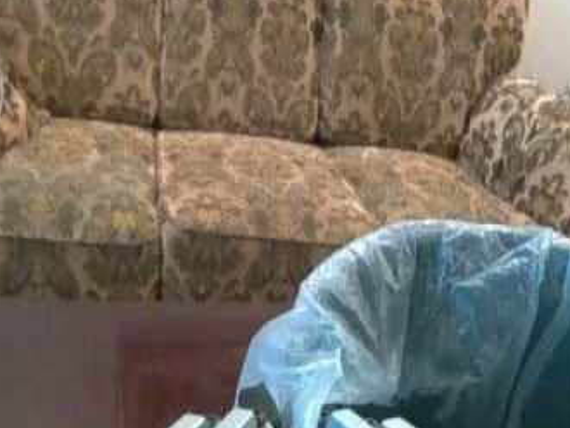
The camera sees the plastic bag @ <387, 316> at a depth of 0.31 m.
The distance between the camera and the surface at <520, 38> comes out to 1.98 m.
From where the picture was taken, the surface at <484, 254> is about 0.32 m away.
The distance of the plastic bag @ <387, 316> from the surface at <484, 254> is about 0.06 m.
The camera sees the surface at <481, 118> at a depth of 1.96 m.
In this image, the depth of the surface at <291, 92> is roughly 1.82 m.
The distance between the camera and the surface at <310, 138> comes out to 1.85 m.
